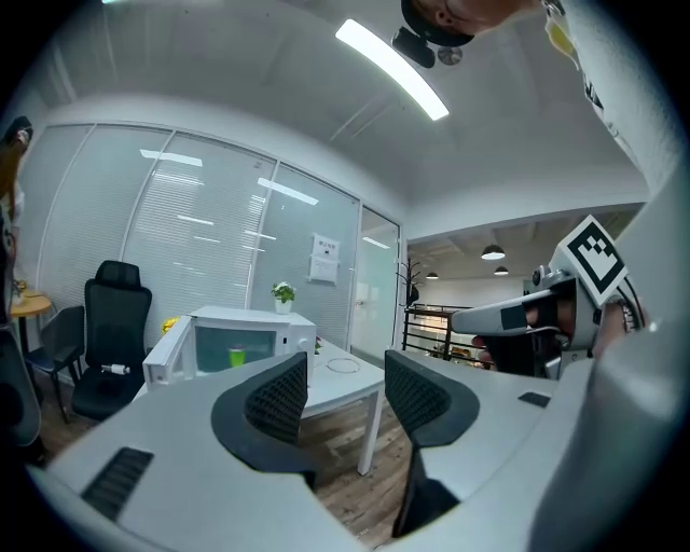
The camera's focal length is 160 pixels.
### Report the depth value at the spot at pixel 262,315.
64.8 centimeters

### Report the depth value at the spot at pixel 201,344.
43.3 centimeters

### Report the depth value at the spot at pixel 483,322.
12.2 centimeters

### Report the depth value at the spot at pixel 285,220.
149.8 centimeters

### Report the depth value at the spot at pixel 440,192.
227.7 centimeters

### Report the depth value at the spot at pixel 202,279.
105.3 centimeters

